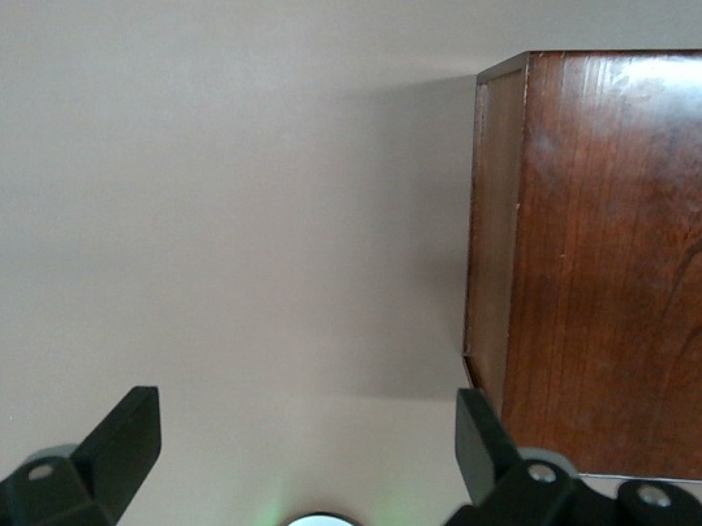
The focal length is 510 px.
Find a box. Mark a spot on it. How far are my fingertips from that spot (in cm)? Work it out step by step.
Where the fingertips would meet: pixel (307, 415), depth: about 16.4 cm
Box: pixel (621, 258), depth: about 38.4 cm
Ahead = object depth - fingertip depth = 38.4 - 16.4 = 22.0 cm
Right of the fingertips: about 22.7 cm
Down from the fingertips: about -3.6 cm
Distance = sqrt(ahead^2 + right^2 + down^2) = sqrt(22.0^2 + 22.7^2 + (-3.6)^2) = 31.8 cm
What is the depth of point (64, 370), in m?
0.693
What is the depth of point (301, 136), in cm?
59.7
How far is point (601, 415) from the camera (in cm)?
41.0
